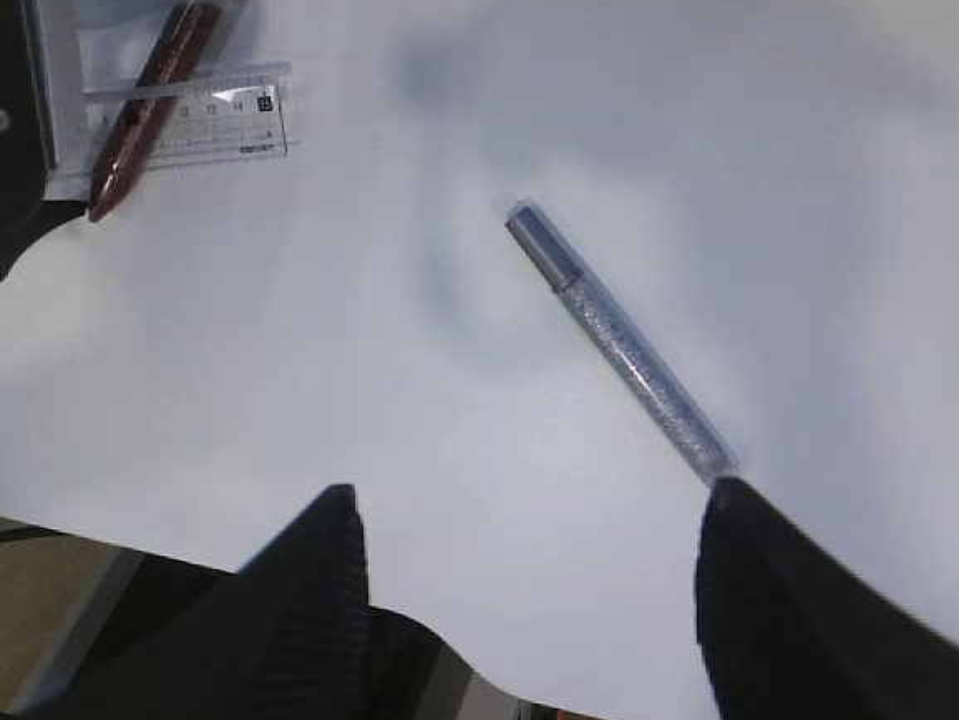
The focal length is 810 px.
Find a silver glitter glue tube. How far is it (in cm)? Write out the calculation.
Pixel: (588, 299)
Opposite edges: (604, 354), (636, 328)
Apparent size = sqrt((636 - 604)^2 + (354 - 328)^2) = 41 px
Physical size: about 1.6 cm
Distance from the camera = focal length * physical size / apparent size = 810 * 1.6 / 41 = 31.6 cm
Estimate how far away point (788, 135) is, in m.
0.29
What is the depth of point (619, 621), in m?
0.33
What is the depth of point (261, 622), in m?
0.08
